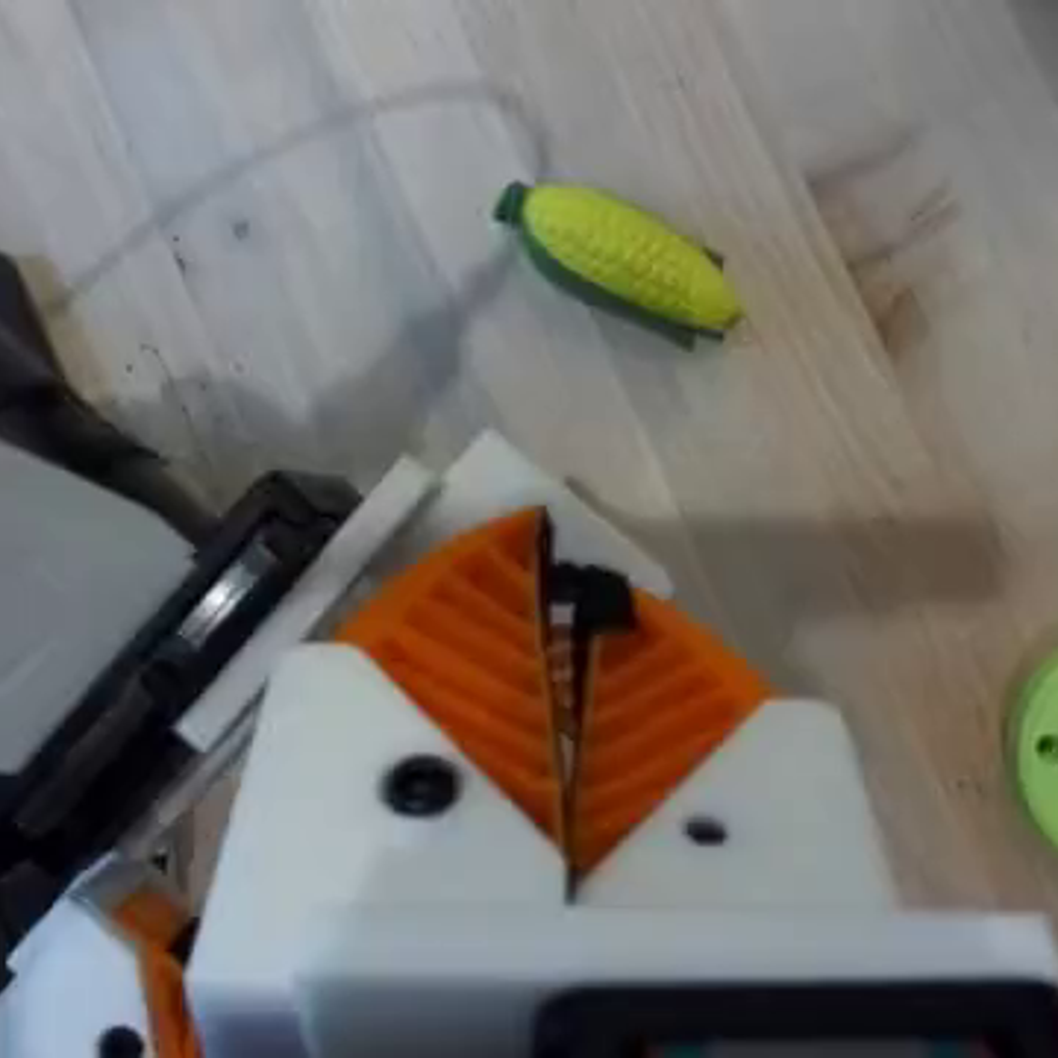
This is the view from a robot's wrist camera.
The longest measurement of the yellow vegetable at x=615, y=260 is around 0.094 m.
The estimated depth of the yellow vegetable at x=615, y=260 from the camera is 0.370 m.
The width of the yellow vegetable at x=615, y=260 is 0.035 m.
